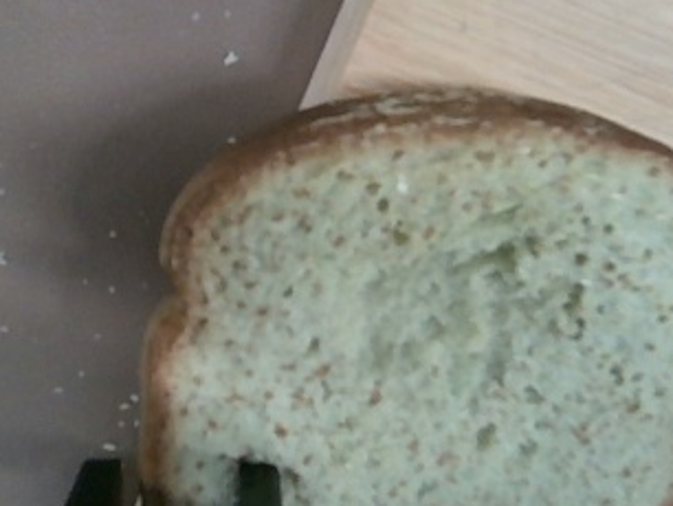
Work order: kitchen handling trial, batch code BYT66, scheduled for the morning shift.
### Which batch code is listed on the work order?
The batch code listed is BYT66.

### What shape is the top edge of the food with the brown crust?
A gently curved dome

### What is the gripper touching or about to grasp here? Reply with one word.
Bread

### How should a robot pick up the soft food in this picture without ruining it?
Grip it lightly near the edge so the soft bread doesn't get squashed or torn.

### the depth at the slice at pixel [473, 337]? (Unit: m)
0.153 metres

